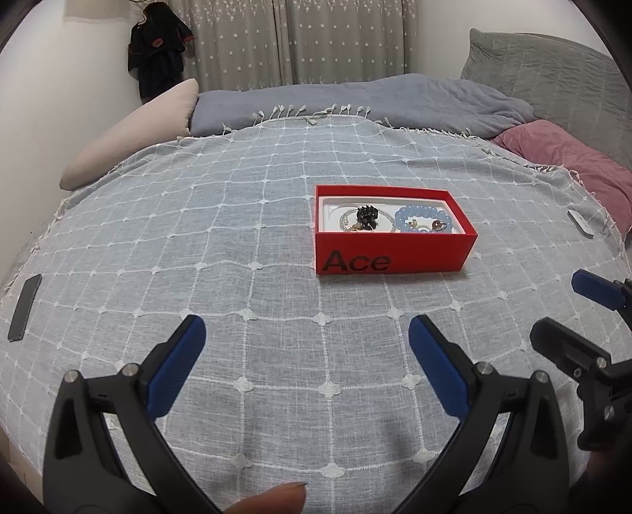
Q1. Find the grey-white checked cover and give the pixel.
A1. (236, 276)

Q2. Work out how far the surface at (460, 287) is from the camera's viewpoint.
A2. I'd estimate 234 mm.

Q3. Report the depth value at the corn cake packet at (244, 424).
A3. The camera can't see the corn cake packet from here.

